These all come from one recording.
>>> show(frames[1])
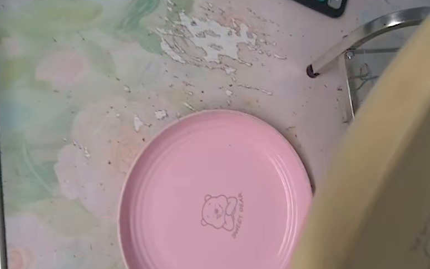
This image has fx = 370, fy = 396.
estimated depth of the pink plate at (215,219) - 39.9 cm.
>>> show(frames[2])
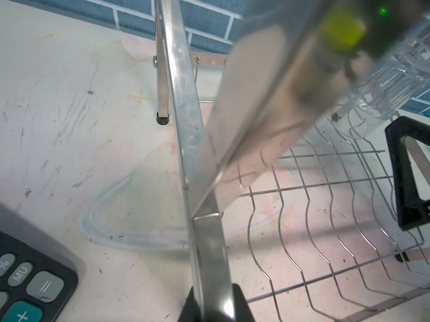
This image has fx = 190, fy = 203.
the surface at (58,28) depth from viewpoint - 29.6 cm.
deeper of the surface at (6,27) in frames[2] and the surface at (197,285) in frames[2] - The surface at (6,27) in frames[2].
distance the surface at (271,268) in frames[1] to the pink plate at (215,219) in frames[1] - 7.6 cm.
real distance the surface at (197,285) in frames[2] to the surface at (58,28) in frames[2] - 38.1 cm.
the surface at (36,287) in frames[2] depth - 14.7 cm.
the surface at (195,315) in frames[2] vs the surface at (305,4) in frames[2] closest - The surface at (305,4) in frames[2].
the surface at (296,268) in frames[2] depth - 22.2 cm.
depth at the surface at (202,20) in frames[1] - 43.1 cm.
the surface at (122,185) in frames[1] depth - 39.4 cm.
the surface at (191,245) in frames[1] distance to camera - 39.2 cm.
